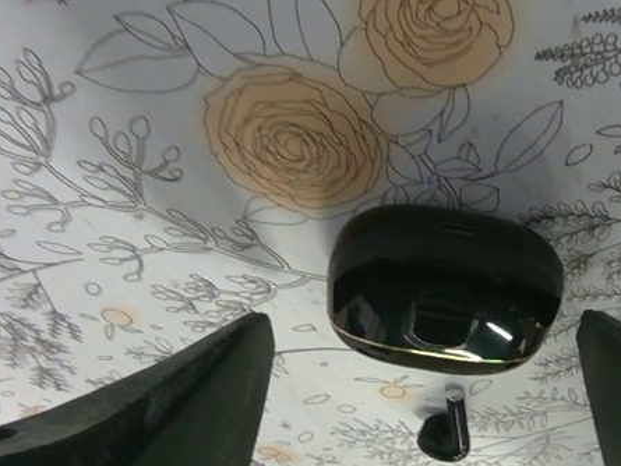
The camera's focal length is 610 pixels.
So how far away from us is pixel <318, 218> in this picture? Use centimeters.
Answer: 14.7 cm
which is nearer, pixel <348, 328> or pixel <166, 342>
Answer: pixel <348, 328>
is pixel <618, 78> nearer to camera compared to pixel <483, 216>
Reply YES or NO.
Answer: YES
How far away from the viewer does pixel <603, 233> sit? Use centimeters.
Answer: 13.0 cm
